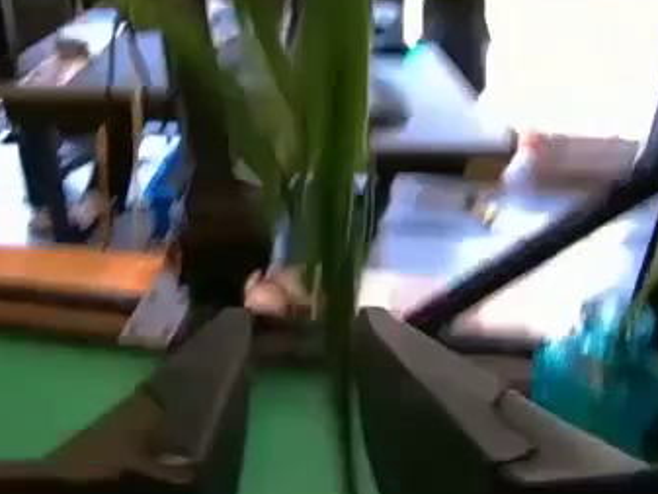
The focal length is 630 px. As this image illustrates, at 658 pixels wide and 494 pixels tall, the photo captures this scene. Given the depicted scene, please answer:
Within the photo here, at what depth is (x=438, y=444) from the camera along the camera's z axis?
0.244 feet

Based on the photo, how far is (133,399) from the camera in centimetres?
6.9

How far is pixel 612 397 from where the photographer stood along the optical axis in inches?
19.35

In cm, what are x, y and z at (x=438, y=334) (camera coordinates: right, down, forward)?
(10.2, 8.4, 62.7)

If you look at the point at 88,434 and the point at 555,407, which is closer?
the point at 88,434

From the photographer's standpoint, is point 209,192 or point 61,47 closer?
point 209,192

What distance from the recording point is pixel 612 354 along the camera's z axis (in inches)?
19.41

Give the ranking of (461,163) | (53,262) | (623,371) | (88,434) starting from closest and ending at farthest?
(88,434), (623,371), (53,262), (461,163)

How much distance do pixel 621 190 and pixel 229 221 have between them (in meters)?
0.300

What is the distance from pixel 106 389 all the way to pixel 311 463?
7.73 inches

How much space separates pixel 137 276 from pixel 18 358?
6.53 inches

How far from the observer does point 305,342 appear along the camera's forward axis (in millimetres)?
608

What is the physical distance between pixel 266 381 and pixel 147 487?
55.4 cm

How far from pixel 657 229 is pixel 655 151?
0.201ft

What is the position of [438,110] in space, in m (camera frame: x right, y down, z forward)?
(0.190, -0.244, 1.149)

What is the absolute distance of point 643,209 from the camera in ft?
1.630

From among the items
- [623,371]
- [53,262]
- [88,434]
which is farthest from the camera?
[53,262]

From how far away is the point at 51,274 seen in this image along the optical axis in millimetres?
705

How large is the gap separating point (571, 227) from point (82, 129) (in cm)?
73.5

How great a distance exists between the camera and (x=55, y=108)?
0.930m

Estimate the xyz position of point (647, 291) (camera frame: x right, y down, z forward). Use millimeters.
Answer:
(242, 34, 519)

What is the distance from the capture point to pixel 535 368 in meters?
0.542

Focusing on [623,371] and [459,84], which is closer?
[623,371]
